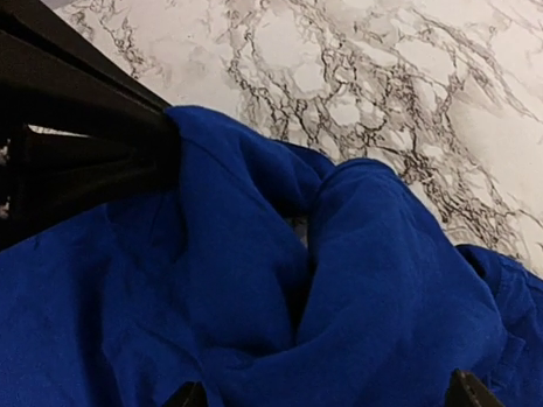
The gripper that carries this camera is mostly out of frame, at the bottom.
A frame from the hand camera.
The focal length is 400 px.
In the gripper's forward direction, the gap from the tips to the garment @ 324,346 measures 0.3 in.
